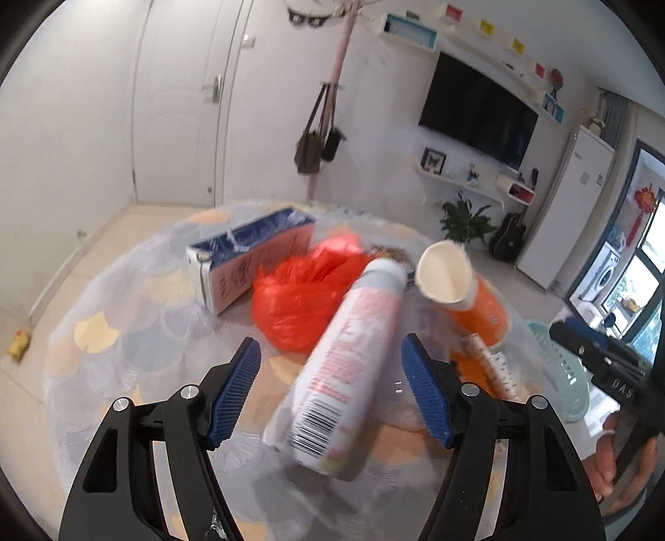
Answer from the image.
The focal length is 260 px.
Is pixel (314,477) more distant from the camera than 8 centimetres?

Yes.

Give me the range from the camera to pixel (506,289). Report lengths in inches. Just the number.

70.5

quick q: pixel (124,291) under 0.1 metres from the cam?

No.

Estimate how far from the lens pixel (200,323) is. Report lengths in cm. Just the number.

19.3

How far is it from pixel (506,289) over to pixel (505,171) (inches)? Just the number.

40.2

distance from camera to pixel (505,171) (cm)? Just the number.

172.1

